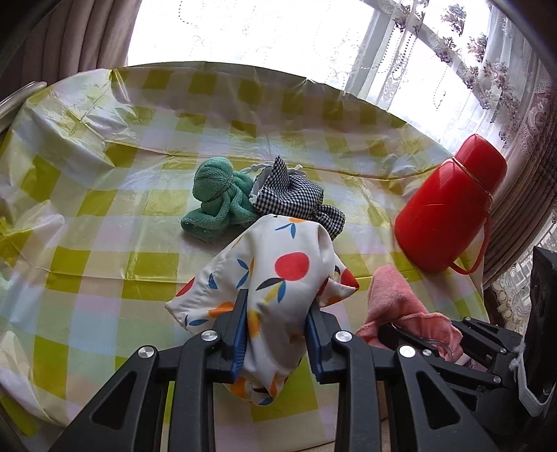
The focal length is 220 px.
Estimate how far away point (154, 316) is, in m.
0.161
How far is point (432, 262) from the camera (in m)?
0.270
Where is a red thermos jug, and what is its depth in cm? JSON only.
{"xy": [449, 205], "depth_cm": 22.4}
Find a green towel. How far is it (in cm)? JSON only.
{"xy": [216, 198], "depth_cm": 21.9}
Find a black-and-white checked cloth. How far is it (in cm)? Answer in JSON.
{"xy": [289, 195], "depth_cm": 22.2}
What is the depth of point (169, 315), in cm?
16.6
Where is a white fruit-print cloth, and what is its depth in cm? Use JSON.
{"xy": [275, 275], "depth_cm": 10.4}
